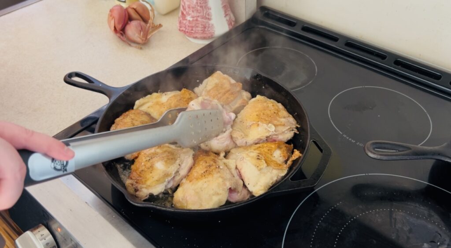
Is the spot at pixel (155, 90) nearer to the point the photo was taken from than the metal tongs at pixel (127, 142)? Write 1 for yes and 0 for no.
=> 0
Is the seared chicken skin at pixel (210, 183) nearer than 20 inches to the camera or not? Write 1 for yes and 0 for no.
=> 0
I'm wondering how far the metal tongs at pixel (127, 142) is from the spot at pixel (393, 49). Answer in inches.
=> About 23.4 inches
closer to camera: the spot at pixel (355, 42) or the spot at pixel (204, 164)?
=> The spot at pixel (204, 164)
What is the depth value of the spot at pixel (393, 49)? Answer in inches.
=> About 37.5 inches
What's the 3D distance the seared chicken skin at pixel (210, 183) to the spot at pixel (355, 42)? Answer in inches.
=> About 18.0 inches
